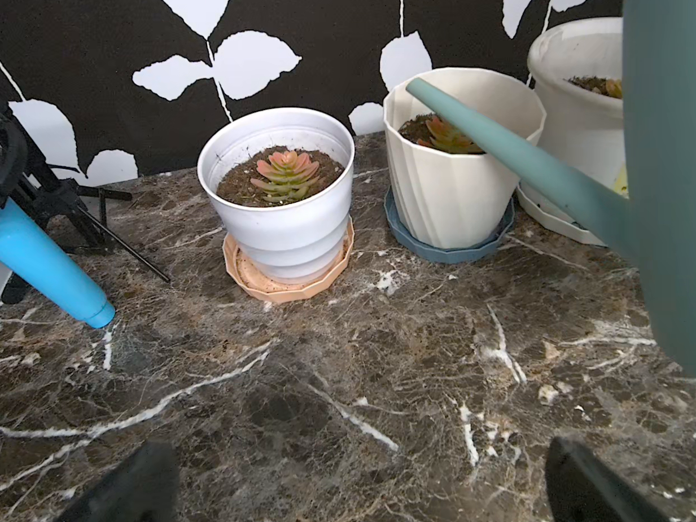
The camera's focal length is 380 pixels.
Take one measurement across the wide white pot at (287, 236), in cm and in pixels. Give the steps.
Real size ≈ 14.8 cm
Edges: (267, 275), (279, 108)
Size in pixels = sqrt((279 - 267)^2 + (275 - 108)^2) = 167 px
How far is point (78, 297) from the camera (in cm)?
33.0
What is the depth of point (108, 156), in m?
0.508
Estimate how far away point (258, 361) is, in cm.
32.9
